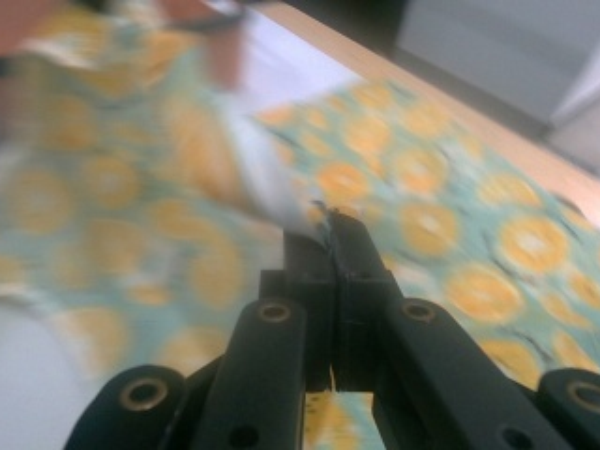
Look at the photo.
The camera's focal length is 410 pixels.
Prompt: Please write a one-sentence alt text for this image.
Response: A black robotic gripper holds patterned fabric printed with orange and yellow citrus slices on a teal background.

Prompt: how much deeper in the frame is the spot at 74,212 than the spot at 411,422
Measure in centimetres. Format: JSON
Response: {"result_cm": 22.9}

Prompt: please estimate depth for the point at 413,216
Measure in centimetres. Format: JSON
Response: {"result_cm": 32.7}

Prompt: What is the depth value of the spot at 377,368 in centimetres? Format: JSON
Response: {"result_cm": 7.8}

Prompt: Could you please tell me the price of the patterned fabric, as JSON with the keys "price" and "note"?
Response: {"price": null, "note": "I'm afraid the price can't be told from the photo."}

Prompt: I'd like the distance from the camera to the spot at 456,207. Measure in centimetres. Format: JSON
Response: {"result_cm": 33.9}

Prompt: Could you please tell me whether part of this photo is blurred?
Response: Yes, part of it is blurred.

